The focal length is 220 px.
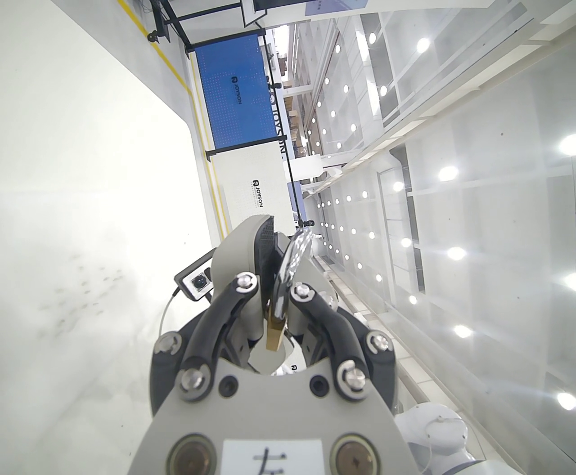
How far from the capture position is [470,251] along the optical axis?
11.168 ft

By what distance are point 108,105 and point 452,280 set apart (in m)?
4.973

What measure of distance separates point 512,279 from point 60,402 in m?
4.472

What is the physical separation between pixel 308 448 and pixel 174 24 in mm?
3604

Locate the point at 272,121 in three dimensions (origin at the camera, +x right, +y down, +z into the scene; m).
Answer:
(-0.101, -1.630, 2.987)

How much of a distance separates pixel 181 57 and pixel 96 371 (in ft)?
11.532

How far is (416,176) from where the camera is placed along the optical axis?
4.106 m

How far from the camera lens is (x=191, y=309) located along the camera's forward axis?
1.576 feet

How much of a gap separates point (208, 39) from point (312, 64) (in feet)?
11.585

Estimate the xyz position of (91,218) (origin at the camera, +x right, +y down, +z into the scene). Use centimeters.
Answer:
(-22.7, -2.3, 24.8)

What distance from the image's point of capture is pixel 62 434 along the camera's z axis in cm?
16.9

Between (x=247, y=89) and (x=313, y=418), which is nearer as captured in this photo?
(x=313, y=418)

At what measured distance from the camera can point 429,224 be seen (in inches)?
159.68

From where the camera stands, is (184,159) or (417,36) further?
(417,36)

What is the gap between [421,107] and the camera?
10.816 ft

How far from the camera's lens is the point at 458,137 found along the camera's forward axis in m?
3.225

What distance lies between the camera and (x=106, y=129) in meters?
0.292

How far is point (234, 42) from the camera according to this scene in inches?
111.21

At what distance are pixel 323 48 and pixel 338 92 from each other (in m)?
1.004

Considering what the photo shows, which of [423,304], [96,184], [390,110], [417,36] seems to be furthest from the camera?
[423,304]

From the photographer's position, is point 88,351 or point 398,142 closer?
point 88,351

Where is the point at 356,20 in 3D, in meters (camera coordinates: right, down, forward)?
(1.489, -4.219, 3.863)

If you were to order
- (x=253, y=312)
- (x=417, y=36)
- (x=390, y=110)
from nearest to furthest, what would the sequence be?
(x=253, y=312), (x=417, y=36), (x=390, y=110)
